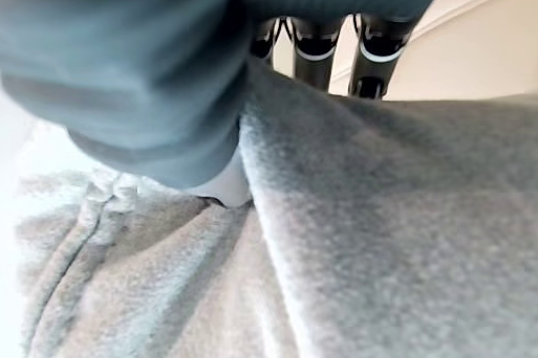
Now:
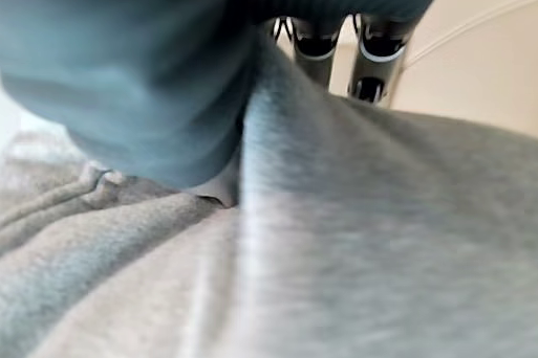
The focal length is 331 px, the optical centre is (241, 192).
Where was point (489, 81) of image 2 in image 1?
hidden
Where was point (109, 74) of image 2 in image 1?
on the gripper
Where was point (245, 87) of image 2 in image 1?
on the gripper
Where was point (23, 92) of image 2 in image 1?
on the gripper
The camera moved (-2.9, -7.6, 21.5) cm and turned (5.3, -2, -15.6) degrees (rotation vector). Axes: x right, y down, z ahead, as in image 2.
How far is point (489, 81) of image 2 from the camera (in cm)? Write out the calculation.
In image 1: hidden, so can't triangulate
Estimated depth ≈ 41.2 cm
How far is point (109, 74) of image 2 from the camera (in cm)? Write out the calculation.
In image 1: it moves with the camera, so can't triangulate
Estimated depth ≈ 4.5 cm
